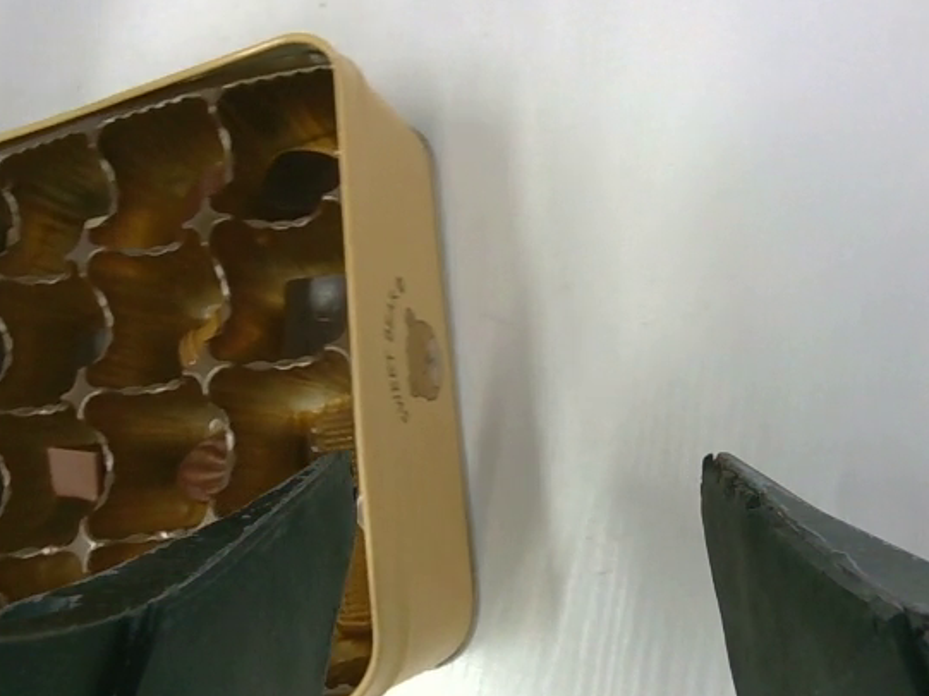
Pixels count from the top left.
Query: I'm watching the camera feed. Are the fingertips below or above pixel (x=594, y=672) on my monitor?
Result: above
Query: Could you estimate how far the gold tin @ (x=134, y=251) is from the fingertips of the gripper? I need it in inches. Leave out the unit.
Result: 6.4
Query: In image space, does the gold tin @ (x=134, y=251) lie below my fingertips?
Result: no
